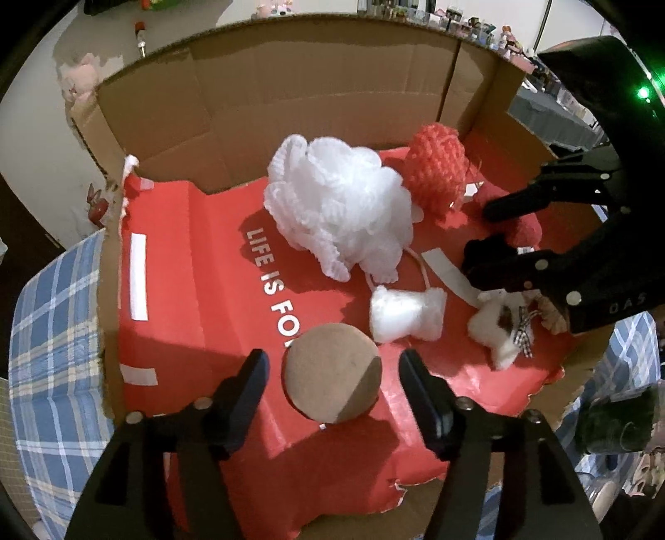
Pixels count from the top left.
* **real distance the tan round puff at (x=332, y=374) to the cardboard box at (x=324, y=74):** 8.0 inches
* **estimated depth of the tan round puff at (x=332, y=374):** 5.2 inches
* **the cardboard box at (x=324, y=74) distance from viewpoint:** 5.4 inches
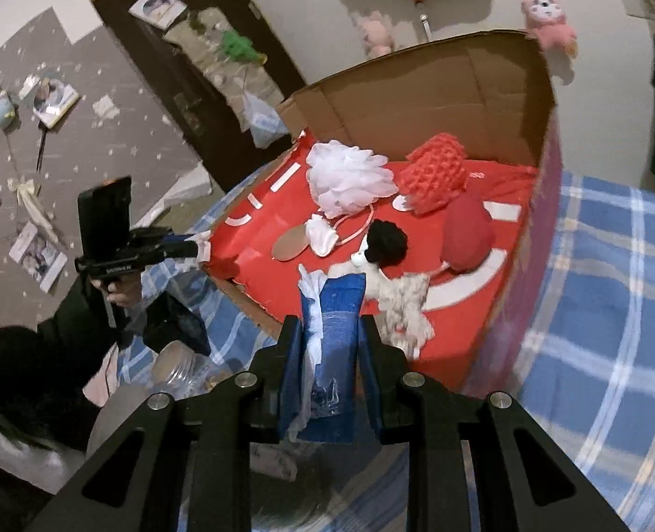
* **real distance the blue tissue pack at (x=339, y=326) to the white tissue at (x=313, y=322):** 0.4 inches
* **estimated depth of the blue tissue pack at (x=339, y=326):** 4.6 inches
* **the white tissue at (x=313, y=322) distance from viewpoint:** 4.6 inches
